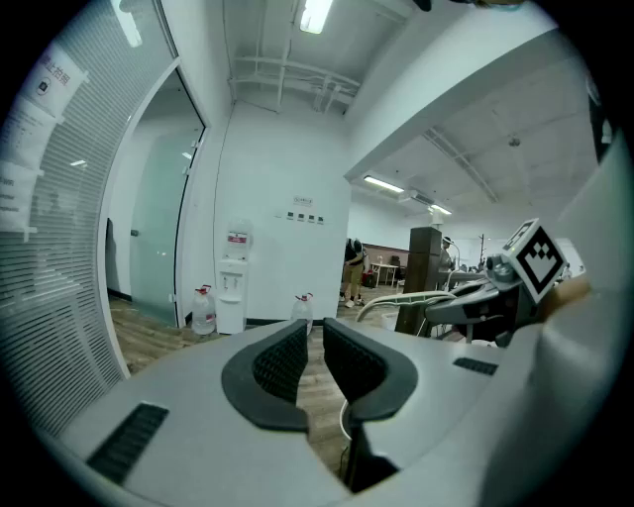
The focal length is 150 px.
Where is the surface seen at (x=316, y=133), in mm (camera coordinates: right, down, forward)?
(-5, -1645, 1763)

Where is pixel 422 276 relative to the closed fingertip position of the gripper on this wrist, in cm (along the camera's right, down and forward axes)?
(58.3, 9.0, 62.1)

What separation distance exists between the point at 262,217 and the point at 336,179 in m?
1.083

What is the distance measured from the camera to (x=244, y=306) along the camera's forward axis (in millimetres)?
1478

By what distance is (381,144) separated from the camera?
3.855ft

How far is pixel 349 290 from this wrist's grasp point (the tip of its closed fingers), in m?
2.784

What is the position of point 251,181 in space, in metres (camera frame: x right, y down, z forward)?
(-0.775, -0.823, 1.591)

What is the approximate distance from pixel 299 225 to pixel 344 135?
1540mm

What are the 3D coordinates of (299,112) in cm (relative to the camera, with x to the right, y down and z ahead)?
(-24.5, -199.0, 167.4)

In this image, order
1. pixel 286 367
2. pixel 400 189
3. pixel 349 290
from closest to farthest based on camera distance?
pixel 286 367, pixel 349 290, pixel 400 189

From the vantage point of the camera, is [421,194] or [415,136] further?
[421,194]

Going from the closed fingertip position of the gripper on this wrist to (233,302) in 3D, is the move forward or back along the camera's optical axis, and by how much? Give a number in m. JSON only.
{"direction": "forward", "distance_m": 1.258}

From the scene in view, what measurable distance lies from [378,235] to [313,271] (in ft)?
11.341

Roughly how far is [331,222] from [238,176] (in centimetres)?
127.4

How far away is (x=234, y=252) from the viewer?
141.0cm

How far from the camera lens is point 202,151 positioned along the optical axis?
1.208 m

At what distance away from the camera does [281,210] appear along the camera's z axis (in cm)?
171.8

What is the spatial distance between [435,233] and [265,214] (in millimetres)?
1619

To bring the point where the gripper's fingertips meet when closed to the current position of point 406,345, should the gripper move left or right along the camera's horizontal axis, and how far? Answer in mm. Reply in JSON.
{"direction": "right", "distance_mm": 40}

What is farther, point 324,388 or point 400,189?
point 400,189

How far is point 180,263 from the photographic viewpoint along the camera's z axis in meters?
1.237

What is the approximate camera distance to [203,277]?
1500 mm

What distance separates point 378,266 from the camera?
15.153 feet

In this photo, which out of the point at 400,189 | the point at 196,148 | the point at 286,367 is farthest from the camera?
the point at 400,189

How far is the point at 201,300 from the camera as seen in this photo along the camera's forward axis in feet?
4.126

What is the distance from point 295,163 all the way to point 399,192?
3.557 metres

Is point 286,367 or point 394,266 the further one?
point 394,266
